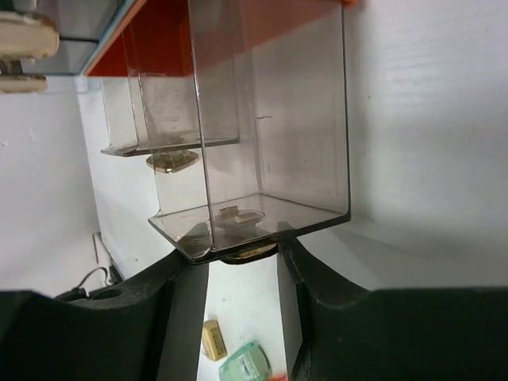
- How close are the fingertips to the green highlighter at column 248, row 364, distance-wise? [millimeters] No need to be exact.
= 128
